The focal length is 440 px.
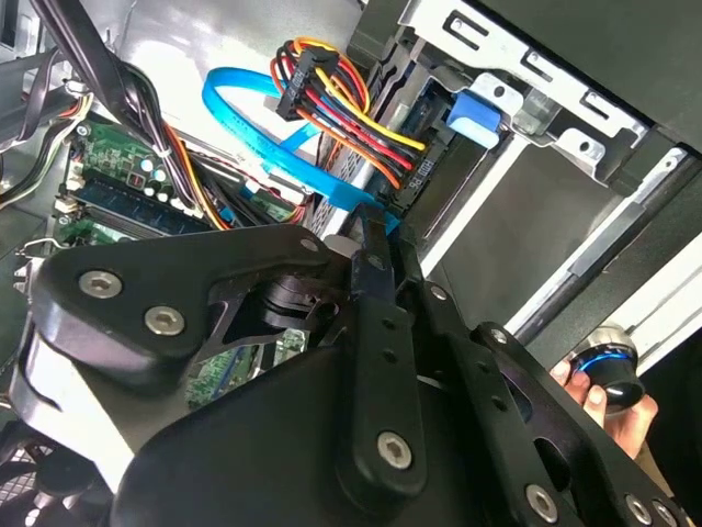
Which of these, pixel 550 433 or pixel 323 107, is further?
pixel 323 107

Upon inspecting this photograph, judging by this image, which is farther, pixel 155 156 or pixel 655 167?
pixel 155 156

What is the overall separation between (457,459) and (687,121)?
4.63 inches

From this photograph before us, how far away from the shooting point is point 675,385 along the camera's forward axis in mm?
607

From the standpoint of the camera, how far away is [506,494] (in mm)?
64

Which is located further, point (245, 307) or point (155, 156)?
point (155, 156)

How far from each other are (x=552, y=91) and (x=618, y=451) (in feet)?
0.308

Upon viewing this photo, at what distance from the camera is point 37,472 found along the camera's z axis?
0.312 m

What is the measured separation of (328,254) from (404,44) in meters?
0.126

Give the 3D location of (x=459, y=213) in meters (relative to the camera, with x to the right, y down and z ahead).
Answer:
(0.040, -0.018, 0.160)

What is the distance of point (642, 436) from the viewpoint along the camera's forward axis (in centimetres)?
41.4

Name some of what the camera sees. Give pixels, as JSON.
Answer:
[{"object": "flat blue wire", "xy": [246, 125]}]

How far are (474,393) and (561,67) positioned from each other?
3.65 inches

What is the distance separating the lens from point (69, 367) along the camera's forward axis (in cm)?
6.5

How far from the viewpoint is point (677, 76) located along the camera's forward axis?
0.382ft

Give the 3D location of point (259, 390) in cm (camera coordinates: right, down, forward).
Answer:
(-1.4, 2.1, 7.0)

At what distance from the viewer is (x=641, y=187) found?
141 mm

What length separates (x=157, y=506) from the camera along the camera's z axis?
50 millimetres
